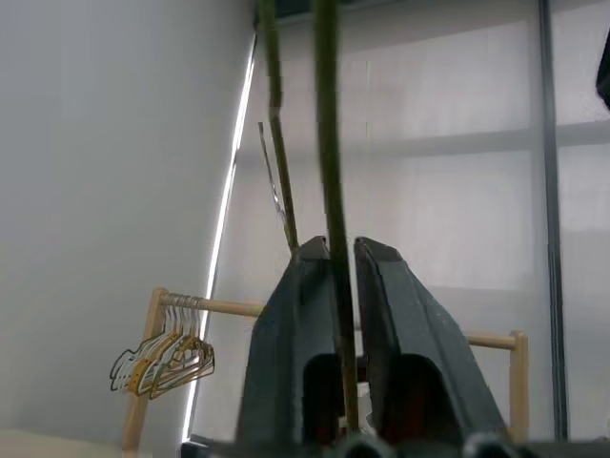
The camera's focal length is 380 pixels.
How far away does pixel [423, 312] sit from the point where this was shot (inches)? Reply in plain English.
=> Pixel [423, 312] has a depth from the camera of 2.7 inches.
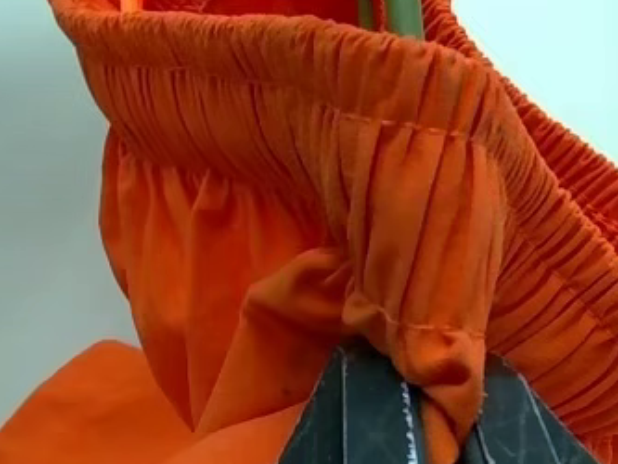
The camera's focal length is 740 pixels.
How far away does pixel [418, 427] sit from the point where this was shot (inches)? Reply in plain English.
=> Pixel [418, 427] has a depth from the camera of 2.6 inches.
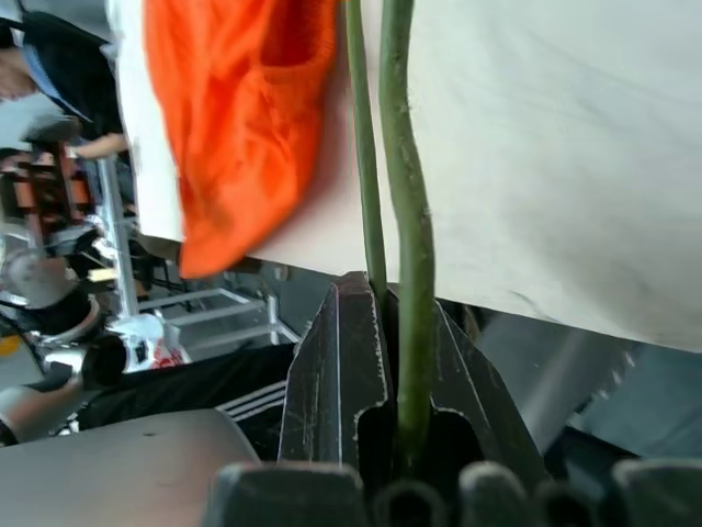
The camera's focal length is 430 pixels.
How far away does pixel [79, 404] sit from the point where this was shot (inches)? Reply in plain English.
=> Pixel [79, 404] has a depth from the camera of 16.7 inches.
